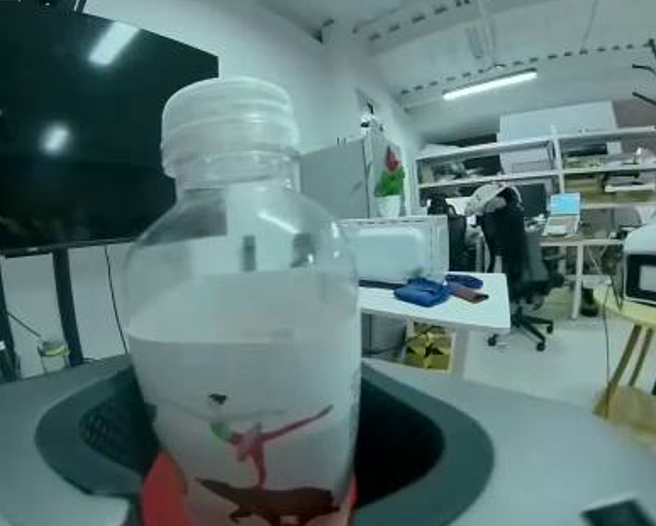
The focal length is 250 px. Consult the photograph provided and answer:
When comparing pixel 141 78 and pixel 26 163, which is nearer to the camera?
pixel 26 163

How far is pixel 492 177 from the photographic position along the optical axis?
121.27 inches

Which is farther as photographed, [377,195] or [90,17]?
[377,195]

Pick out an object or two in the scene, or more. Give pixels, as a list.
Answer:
- bottle (248, 358)

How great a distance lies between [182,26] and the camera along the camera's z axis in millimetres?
894

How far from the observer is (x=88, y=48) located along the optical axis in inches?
13.95

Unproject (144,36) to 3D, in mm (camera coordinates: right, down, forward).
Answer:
(-540, -720, 484)

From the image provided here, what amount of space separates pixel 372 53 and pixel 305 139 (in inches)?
59.65

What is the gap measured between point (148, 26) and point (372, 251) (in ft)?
5.07

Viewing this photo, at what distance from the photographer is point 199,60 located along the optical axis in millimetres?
672

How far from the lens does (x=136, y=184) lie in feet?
1.86

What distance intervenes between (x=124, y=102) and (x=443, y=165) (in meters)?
4.39

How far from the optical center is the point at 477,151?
3292 millimetres

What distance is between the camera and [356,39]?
6.707 feet

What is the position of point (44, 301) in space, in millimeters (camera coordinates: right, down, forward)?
(-1029, 188, 595)

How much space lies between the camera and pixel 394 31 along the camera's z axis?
2056 millimetres

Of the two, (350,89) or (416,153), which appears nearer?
(350,89)

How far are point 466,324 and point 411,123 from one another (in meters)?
4.33
